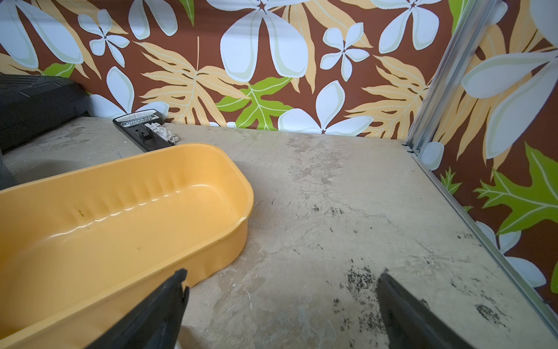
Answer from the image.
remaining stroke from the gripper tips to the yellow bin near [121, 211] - 13.9 centimetres
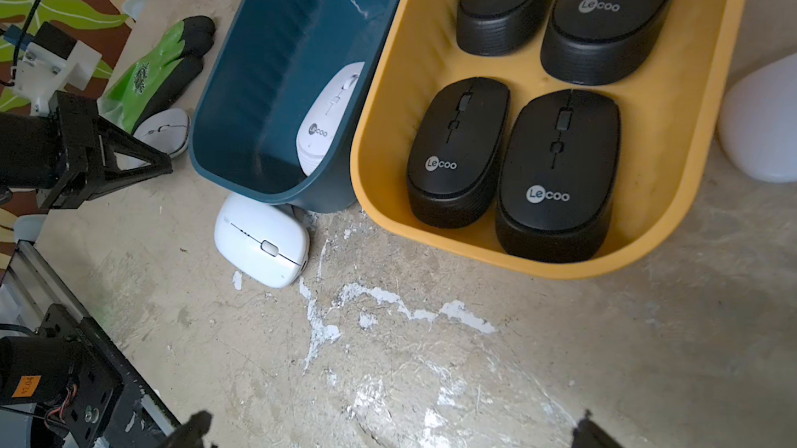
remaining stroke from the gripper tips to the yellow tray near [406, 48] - 19.7 centimetres
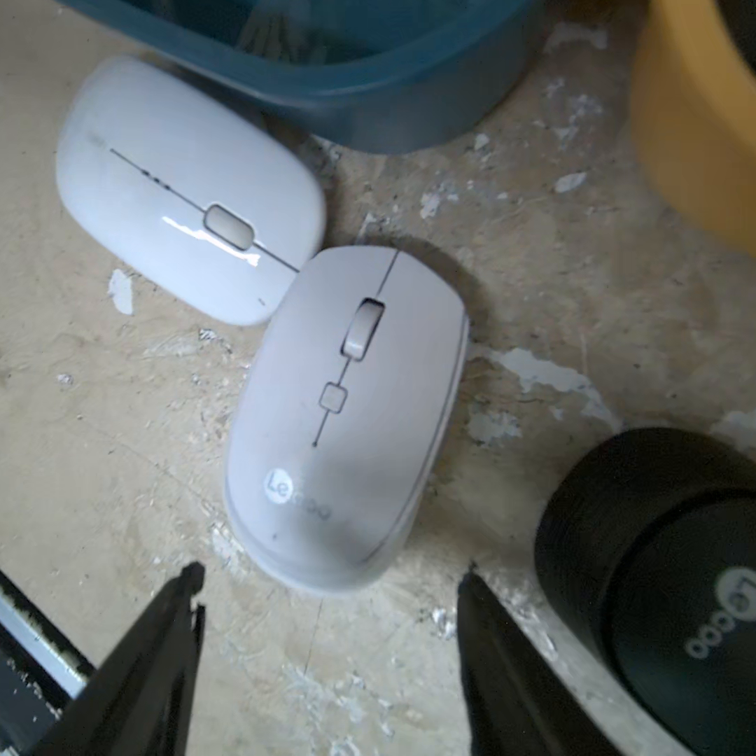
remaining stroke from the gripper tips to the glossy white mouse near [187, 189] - 8.4 centimetres
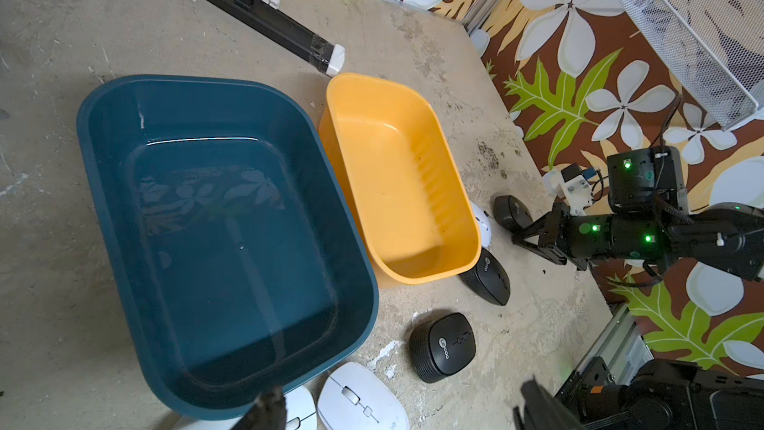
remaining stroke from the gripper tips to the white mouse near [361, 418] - 10.5 centimetres
